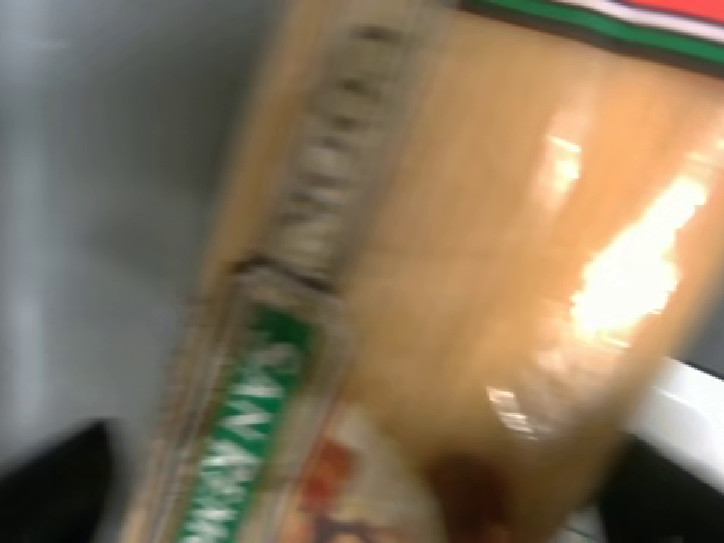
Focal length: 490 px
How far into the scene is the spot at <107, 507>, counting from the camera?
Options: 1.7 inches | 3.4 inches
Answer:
3.4 inches
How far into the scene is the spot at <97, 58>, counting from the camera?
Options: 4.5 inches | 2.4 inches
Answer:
4.5 inches
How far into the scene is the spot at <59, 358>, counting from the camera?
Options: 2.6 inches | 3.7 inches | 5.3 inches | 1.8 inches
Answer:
5.3 inches
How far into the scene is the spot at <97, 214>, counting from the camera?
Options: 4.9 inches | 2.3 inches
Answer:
4.9 inches
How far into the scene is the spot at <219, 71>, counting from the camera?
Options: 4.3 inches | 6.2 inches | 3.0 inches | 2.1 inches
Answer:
4.3 inches
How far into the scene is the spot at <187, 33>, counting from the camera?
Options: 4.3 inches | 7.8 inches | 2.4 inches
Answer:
4.3 inches
